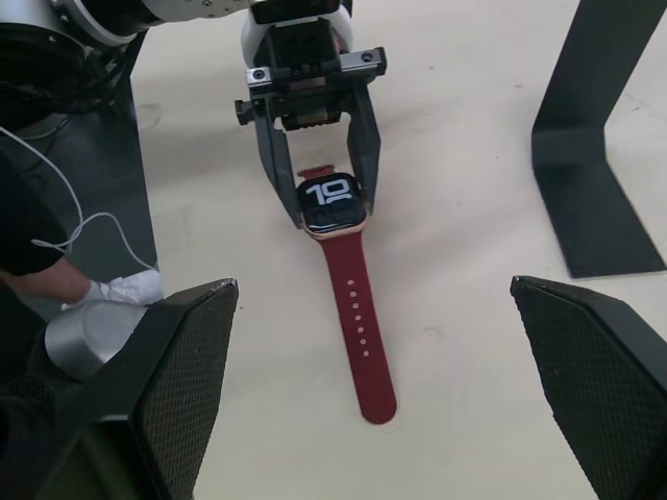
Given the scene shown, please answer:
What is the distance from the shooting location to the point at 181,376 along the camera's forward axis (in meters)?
0.07

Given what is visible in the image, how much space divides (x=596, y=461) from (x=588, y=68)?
249 mm

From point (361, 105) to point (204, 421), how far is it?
194 millimetres

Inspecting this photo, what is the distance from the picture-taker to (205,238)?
303 millimetres

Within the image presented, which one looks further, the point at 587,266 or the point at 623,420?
the point at 587,266

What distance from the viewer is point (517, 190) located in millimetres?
293

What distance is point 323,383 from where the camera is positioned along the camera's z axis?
231mm

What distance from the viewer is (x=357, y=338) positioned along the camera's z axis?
225 mm

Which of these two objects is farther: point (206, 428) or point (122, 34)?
point (122, 34)

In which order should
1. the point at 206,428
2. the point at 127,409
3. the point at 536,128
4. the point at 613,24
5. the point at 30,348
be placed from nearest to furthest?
the point at 127,409 < the point at 206,428 < the point at 613,24 < the point at 536,128 < the point at 30,348

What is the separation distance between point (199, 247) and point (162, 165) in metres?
0.10

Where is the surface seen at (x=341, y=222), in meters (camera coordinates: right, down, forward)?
(0.005, -0.014, 0.216)

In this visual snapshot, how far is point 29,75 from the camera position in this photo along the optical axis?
0.27 metres

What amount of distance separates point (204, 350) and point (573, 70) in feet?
0.89

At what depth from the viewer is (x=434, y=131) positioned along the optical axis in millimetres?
332

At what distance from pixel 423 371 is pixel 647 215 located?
0.612 ft

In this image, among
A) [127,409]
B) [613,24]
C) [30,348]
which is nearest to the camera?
[127,409]

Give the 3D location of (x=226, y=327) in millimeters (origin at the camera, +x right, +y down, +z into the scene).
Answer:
(-25, 18, 96)

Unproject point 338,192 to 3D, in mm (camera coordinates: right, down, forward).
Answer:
(3, -31, 220)

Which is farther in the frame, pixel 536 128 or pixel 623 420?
pixel 536 128

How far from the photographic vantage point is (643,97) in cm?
32.9

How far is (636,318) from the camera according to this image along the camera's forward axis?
0.233 feet
